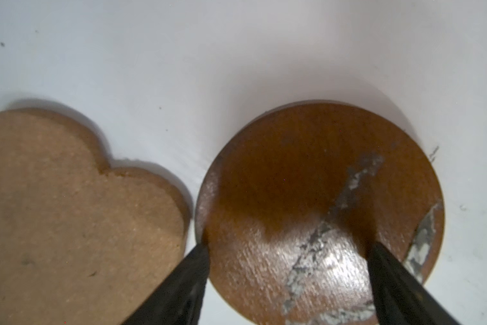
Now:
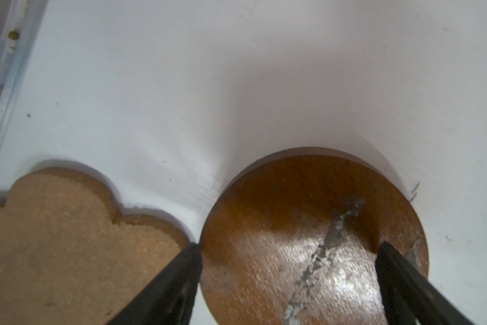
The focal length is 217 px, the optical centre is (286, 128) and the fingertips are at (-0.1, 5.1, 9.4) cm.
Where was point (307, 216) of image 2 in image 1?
[319, 173]
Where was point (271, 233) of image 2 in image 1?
[278, 191]
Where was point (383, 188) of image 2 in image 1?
[404, 146]
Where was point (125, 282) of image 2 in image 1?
[113, 241]
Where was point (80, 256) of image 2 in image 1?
[62, 209]
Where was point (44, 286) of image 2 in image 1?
[20, 242]
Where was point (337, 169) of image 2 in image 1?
[357, 121]
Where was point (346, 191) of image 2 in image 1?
[364, 147]
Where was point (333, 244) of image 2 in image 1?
[345, 206]
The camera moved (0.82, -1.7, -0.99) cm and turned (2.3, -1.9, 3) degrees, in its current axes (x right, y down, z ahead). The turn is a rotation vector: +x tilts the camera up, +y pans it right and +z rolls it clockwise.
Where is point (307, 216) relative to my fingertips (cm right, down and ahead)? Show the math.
In image 1: (319, 173)
Lens distortion: small, but non-square pixels can throw off triangulation
Depth ≈ 9.8 cm
Right of the camera ≈ 0.9 cm
Down from the camera ≈ 3.7 cm
From the fingertips = (right, down, depth) - fingertips = (0.9, 3.7, 9.8) - (-0.1, 5.1, 9.4) = (1.0, -1.4, 0.4) cm
Would the fingertips close on that exact spot? maybe
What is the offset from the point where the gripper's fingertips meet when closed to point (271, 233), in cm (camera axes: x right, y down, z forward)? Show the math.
In image 1: (278, 191)
Lens distortion: small
Without the rotation = (278, 191) rotated by (-2.3, 1.9, -3) degrees = (289, 201)
Disparity in y = 201 - 233 = -32 px
Pixels from centre = 201 - 128 = 73 px
Depth = (focal length × move down - pixels from centre × move ahead) / disparity = (217 × (-1.7) - 73 × (-0.99)) / (-32) = (-368.9 - (-72.27)) / (-32) = -296.63 / (-32) = 9.3 cm
Right of the camera ≈ -0.7 cm
Down from the camera ≈ 4.2 cm
From the fingertips = (right, down, depth) - fingertips = (-0.7, 4.2, 9.3) - (-0.1, 5.1, 9.4) = (-0.6, -0.9, -0.1) cm
Would the fingertips close on that exact spot? yes
